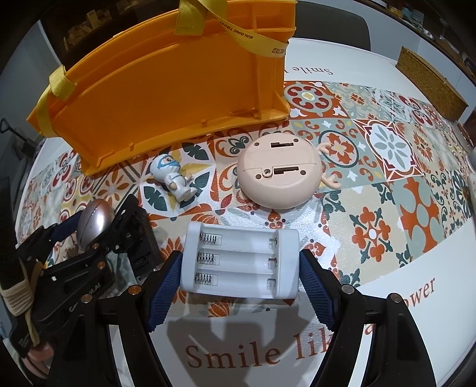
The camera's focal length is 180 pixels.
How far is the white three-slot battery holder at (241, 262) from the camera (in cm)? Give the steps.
Real size ≈ 4.7 cm
Opposite edges: (238, 297), (243, 226)
Apparent size = √((243 − 238)² + (297 − 226)²) = 71 px
Depth = focal length × real size / apparent size = 180 × 4.7 / 71 = 11.9 cm
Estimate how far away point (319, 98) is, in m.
0.22
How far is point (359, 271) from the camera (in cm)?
12.9
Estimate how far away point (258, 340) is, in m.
0.12
